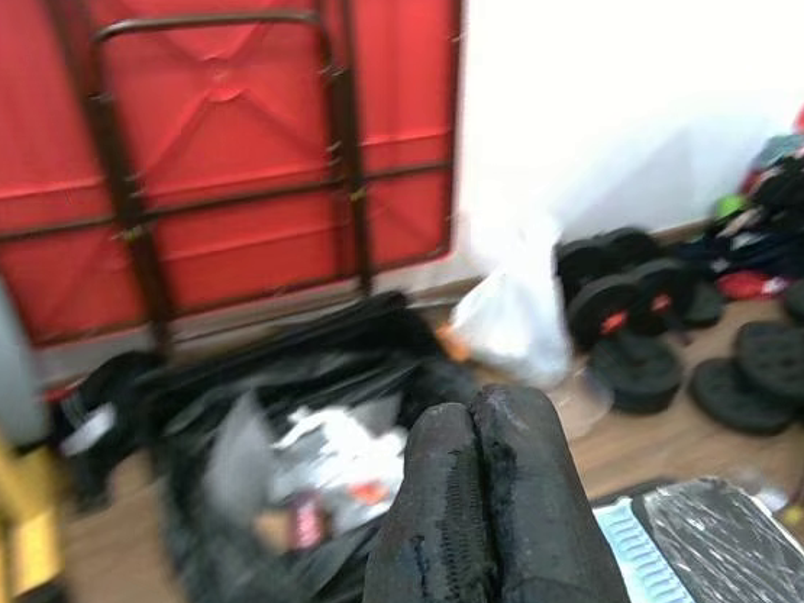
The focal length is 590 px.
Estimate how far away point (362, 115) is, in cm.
107.8
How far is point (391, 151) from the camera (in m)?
1.144
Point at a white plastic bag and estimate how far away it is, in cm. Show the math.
Position in the image: (509, 319)
Endpoints: (499, 226), (514, 376)
Apparent size = sqrt((514 - 499)**2 + (376 - 226)**2) = 151 px
True size ~ 33.0 cm
Distance = focal length * true size / apparent size = 590 * 33.0 / 151 = 128.9 cm
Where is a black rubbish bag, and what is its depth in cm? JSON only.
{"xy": [257, 596], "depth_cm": 67.6}
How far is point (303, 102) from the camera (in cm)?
101.9
